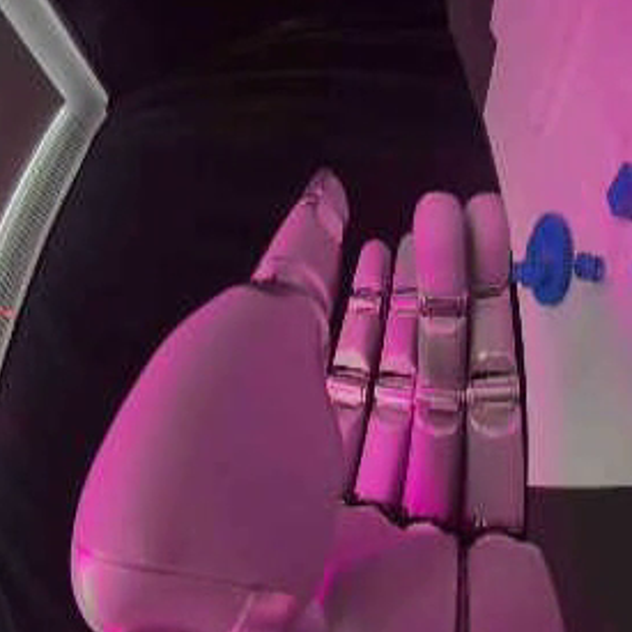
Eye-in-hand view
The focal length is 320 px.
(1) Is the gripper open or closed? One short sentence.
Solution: The gripper is open.
(2) depth of the spot at (113, 364) relative to the round blue knob near (545, 256), how much more
(in inches) Return JSON.
Solution: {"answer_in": 17.5}
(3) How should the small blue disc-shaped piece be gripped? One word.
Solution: Gently
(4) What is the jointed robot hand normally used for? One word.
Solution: Grasping
